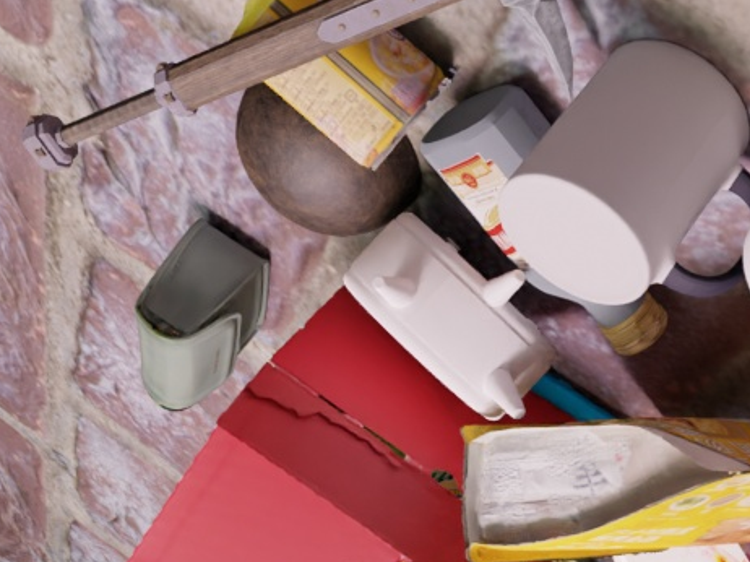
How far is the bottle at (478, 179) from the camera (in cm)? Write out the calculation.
Opposite edges: (455, 102), (655, 341)
Physical size ≈ 16.6 cm
Size in the image = √((655 − 455)² + (341 − 102)²) = 312 px
Focal length ≈ 1490 px
Depth = focal length × physical size ÷ size in the image = 1490 × 16.6 ÷ 312 = 79.3 cm
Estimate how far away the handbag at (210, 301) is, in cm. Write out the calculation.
Opposite edges: (250, 247), (147, 393)
Physical size ≈ 13.2 cm
Size in the image = √((250 − 147)² + (393 − 247)²) = 179 px
Depth = focal length × physical size ÷ size in the image = 1490 × 13.2 ÷ 179 = 109.9 cm
